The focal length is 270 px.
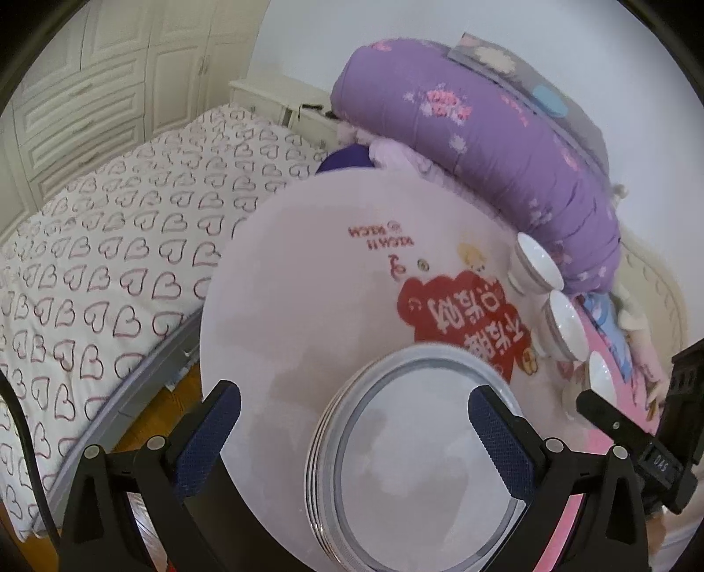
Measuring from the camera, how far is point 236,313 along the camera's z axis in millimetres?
223

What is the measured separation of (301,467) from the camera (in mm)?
182

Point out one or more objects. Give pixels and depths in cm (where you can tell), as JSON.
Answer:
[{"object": "heart-print sheet", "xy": [101, 263]}, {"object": "rolled purple quilt", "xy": [484, 145], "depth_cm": 51.9}, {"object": "round pink table", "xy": [307, 281], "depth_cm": 25.6}]

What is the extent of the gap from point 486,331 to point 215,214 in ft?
2.673

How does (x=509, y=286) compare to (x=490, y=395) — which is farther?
(x=509, y=286)

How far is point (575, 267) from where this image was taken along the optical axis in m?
0.584

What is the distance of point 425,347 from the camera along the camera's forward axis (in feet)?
0.743

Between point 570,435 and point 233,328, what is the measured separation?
0.470 metres

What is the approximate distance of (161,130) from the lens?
1.090m

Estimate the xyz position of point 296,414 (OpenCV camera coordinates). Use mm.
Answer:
(-39, 80, 202)

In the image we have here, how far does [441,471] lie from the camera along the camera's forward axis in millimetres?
204

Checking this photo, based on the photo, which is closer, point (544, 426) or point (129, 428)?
point (544, 426)

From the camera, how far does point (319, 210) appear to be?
306 millimetres

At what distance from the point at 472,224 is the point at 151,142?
4.067 ft

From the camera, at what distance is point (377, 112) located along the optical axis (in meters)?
0.579

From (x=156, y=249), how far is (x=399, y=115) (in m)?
0.742

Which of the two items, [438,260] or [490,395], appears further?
[438,260]

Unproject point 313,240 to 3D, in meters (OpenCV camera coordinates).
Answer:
(-0.035, -0.070, 0.281)
